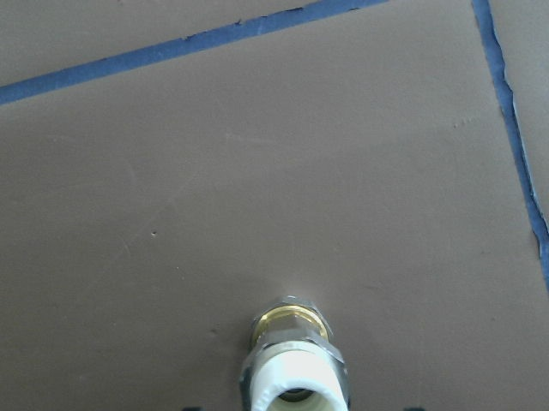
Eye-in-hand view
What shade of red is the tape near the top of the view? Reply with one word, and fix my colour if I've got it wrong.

Blue

How far away does the point at 292,315 sit from the point where this was shot, in inches? Just the number.

8.4

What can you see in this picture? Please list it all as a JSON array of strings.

["brownish-grey flat surface", "blue tape strips", "metal fitting with a white round open end"]

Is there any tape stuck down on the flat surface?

Yes, strips of tape run across it.

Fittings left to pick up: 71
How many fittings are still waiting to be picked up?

71 fittings

For this image, determine the depth of point 220,116. Report lengths in inches. Just the number.

8.8

